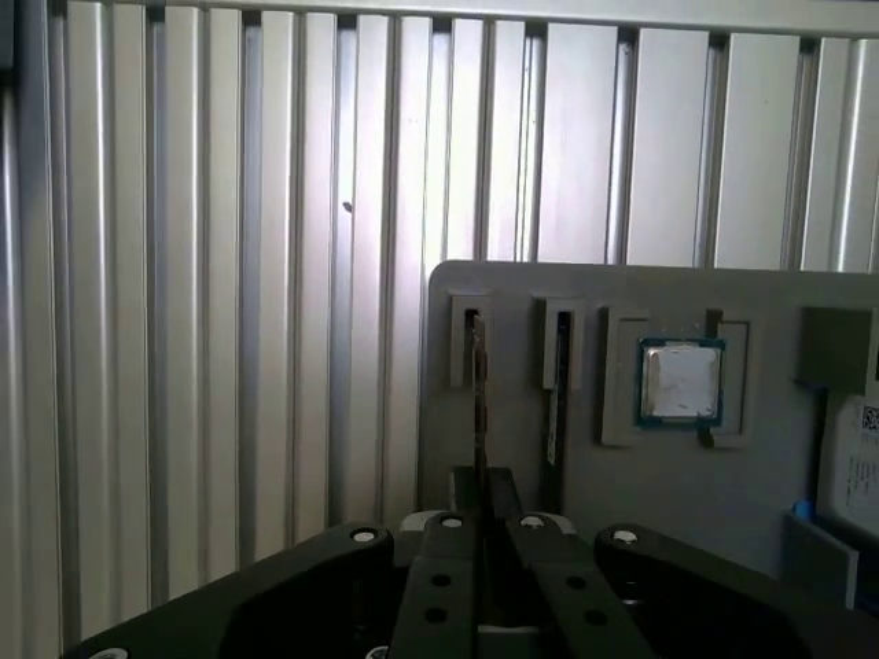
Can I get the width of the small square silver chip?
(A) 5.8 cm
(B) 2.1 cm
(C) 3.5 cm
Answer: (C) 3.5 cm
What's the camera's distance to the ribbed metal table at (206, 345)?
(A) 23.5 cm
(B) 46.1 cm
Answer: (A) 23.5 cm
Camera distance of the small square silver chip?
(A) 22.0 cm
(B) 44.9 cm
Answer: (A) 22.0 cm
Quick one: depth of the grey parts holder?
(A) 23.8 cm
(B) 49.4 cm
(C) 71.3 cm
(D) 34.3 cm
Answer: (A) 23.8 cm
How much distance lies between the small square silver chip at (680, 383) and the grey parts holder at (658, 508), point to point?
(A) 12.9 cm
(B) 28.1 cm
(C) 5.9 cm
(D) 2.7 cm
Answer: (C) 5.9 cm
